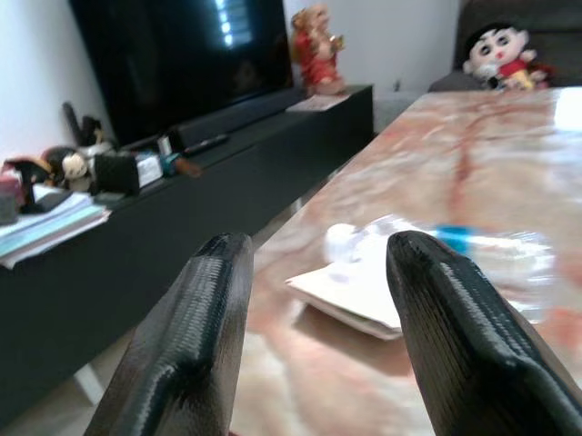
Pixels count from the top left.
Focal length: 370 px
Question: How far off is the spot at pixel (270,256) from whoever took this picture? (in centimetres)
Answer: 32.6 centimetres

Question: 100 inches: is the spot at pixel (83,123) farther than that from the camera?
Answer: no

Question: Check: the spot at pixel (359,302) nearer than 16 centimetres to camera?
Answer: no

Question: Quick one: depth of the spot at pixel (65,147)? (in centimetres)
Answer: 109.5 centimetres

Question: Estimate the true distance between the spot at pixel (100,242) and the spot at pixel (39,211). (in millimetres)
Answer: 138 millimetres

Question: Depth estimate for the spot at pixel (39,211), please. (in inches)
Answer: 30.8 inches

